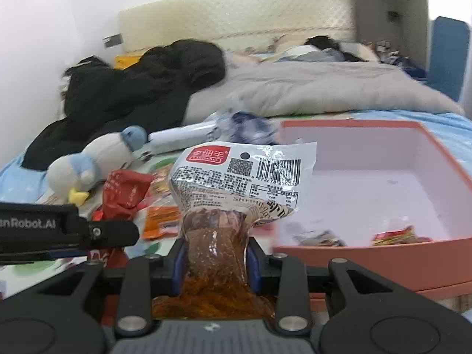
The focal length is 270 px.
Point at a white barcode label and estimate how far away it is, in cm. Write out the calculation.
Pixel: (242, 179)
Opposite edges: (169, 183), (304, 185)
Apparent size = √((304 - 169)² + (185 - 183)²) = 135 px
Physical size ≈ 8.6 cm
Distance from the camera = focal length × physical size / apparent size = 270 × 8.6 / 135 = 17.2 cm
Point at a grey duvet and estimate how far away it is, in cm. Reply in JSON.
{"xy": [319, 87], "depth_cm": 80.5}
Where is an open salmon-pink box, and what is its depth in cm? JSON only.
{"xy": [386, 249], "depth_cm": 21.3}
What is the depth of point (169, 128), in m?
0.802
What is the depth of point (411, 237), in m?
0.334
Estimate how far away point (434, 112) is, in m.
0.668
